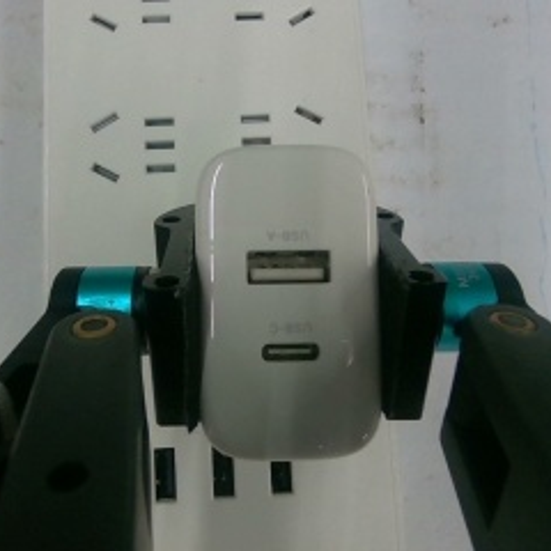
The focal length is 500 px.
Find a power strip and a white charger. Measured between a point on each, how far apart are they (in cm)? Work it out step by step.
Power strip: pixel (184, 79), depth ≈ 13.2 cm
White charger: pixel (285, 203), depth ≈ 9.4 cm
Difference across the image ≈ 4.5 cm
Depth difference = 13.2 - 9.4 = 3.8 cm
Straight-line distance = √(difference across the image² + depth difference²) = √(4.5² + 3.8²) = 5.9 cm
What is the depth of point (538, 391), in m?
0.062
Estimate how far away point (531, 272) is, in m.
0.158
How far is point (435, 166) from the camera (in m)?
0.162
